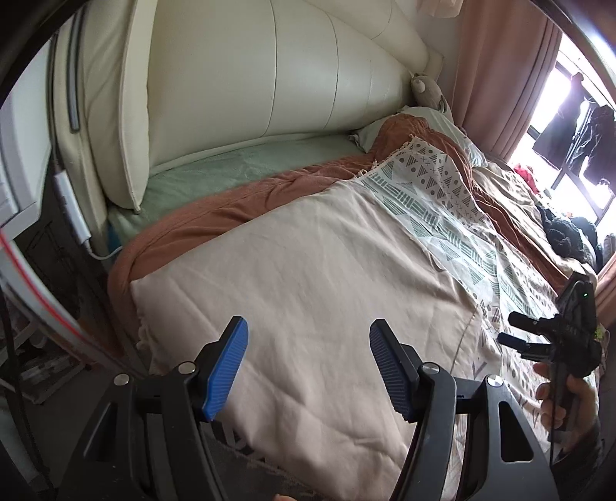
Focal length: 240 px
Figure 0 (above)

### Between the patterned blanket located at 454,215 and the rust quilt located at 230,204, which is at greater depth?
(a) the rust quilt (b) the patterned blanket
(b) the patterned blanket

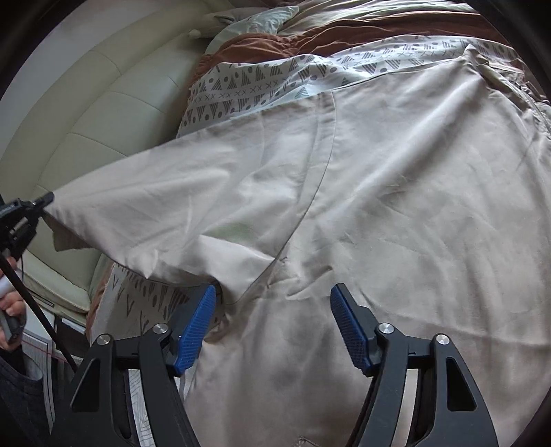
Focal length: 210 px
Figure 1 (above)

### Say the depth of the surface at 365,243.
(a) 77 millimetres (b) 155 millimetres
(b) 155 millimetres

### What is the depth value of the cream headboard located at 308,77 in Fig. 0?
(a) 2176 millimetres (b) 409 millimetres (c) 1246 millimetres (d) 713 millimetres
(b) 409 millimetres

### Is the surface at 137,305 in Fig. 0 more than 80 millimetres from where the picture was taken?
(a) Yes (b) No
(a) Yes

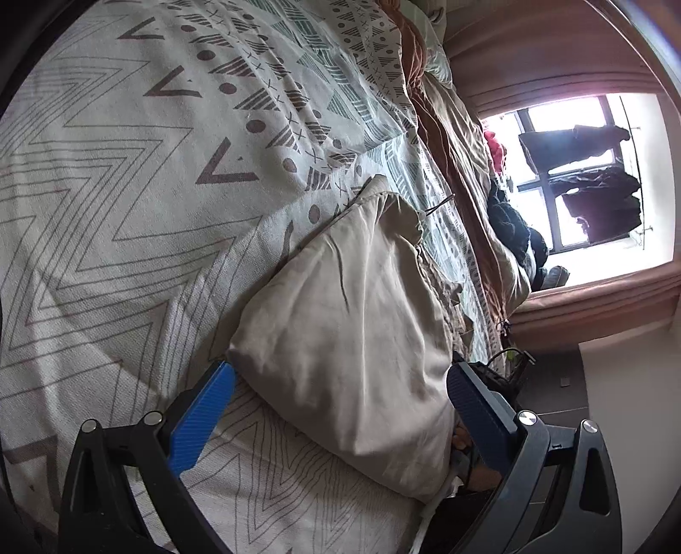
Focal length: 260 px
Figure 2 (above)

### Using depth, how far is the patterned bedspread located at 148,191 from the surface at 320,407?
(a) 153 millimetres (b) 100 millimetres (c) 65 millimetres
(a) 153 millimetres

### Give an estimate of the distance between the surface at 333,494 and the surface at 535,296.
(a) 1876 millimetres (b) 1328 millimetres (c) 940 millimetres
(a) 1876 millimetres

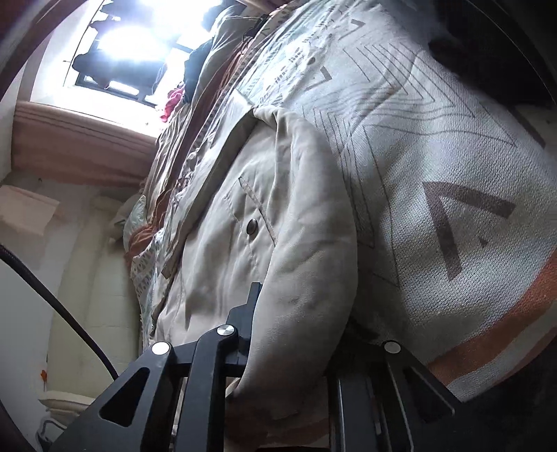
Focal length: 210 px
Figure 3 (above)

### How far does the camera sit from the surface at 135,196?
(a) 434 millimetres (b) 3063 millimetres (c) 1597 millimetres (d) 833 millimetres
(c) 1597 millimetres

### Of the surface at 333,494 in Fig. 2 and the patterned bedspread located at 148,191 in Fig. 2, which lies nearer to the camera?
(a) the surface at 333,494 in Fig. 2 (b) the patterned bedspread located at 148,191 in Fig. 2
(b) the patterned bedspread located at 148,191 in Fig. 2

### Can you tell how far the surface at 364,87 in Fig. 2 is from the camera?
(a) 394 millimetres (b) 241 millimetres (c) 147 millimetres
(a) 394 millimetres

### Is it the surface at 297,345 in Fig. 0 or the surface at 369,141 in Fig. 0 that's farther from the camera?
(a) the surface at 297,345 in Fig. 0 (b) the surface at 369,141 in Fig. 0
(b) the surface at 369,141 in Fig. 0

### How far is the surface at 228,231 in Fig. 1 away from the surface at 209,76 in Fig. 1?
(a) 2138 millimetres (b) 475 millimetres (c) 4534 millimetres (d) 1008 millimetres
(b) 475 millimetres

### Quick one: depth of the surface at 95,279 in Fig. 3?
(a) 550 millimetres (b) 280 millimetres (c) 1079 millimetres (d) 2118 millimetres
(c) 1079 millimetres

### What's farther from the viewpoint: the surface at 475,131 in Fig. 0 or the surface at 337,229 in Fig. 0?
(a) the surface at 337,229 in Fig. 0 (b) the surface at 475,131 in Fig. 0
(b) the surface at 475,131 in Fig. 0

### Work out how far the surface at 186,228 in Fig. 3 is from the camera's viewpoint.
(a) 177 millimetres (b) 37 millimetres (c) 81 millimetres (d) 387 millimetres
(d) 387 millimetres

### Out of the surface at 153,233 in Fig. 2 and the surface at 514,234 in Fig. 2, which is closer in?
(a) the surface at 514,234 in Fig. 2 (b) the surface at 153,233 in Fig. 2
(b) the surface at 153,233 in Fig. 2

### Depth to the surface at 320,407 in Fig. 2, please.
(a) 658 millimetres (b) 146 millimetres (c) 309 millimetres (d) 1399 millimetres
(b) 146 millimetres

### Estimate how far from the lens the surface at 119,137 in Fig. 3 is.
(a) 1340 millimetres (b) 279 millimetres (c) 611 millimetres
(a) 1340 millimetres

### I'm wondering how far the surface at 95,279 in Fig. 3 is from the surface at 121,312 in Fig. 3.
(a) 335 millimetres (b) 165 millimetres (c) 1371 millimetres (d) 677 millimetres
(a) 335 millimetres

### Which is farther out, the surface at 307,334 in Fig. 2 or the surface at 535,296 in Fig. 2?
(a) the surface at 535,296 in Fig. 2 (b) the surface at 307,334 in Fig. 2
(a) the surface at 535,296 in Fig. 2

